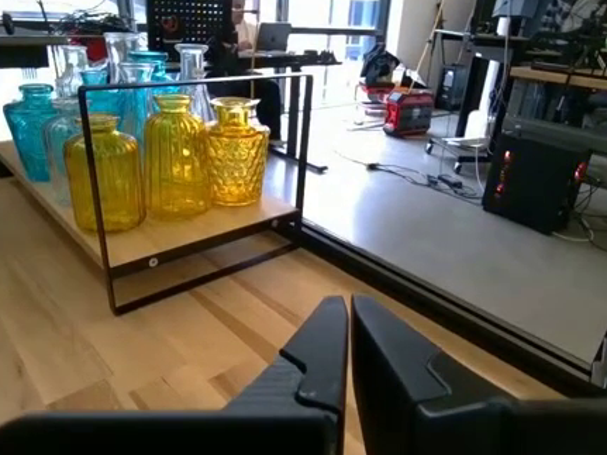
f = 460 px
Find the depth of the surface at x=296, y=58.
That's 309.6 centimetres.
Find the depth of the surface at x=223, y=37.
That's 253.4 centimetres.
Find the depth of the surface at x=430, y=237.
That's 259.2 centimetres.
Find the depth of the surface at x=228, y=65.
That's 257.3 centimetres.
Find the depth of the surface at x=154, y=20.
That's 228.8 centimetres.
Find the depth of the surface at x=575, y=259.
That's 245.0 centimetres.
